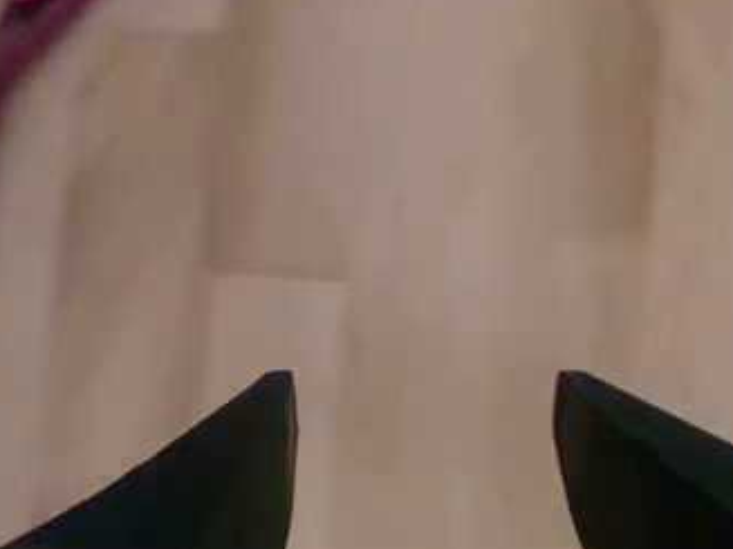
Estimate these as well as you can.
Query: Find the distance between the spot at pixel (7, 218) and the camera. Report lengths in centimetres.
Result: Close to 23.2 centimeters.
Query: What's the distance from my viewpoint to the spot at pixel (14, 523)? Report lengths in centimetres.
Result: Approximately 22.3 centimeters.
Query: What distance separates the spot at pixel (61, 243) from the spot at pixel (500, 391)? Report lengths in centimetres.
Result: ~14.5 centimeters
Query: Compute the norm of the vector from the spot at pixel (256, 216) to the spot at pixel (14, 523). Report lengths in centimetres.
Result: Just about 12.0 centimeters.
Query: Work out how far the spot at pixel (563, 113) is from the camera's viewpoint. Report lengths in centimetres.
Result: The camera is 22.9 centimeters from the spot at pixel (563, 113).
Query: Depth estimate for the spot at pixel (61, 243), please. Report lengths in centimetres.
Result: Looks like 23.0 centimeters.
